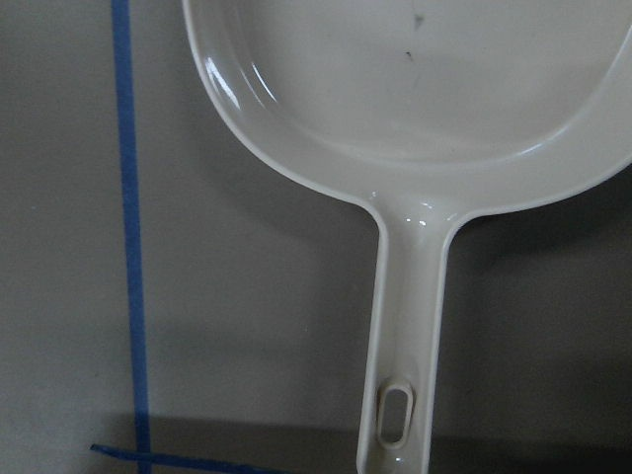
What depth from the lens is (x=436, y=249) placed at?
226 millimetres

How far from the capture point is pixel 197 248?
0.823 ft

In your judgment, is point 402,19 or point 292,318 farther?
point 292,318

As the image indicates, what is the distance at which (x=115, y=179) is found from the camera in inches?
9.67

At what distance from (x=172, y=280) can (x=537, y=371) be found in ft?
0.68

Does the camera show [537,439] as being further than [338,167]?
Yes

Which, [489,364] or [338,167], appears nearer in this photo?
[338,167]

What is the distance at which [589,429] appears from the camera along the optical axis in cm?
25.5

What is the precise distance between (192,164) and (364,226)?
0.315ft

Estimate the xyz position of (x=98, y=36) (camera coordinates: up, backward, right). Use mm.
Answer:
(102, -228, -109)

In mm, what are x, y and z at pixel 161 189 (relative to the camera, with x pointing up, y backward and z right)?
(27, -245, -83)

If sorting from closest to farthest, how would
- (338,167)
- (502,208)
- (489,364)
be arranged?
(502,208)
(338,167)
(489,364)

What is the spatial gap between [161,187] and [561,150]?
0.656 feet

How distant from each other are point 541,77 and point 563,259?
0.09 m

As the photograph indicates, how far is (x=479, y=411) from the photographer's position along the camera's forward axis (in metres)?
0.26

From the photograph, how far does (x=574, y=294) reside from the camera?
23.8cm

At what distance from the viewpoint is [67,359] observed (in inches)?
10.81

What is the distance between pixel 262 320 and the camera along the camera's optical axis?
258mm

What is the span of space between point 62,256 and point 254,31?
0.16 metres

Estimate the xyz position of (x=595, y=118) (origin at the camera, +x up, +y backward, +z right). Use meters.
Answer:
(0.056, -0.214, 0.130)

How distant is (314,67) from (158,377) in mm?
196

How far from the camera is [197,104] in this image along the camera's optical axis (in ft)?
0.76

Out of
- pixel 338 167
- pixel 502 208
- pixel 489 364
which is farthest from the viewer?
pixel 489 364
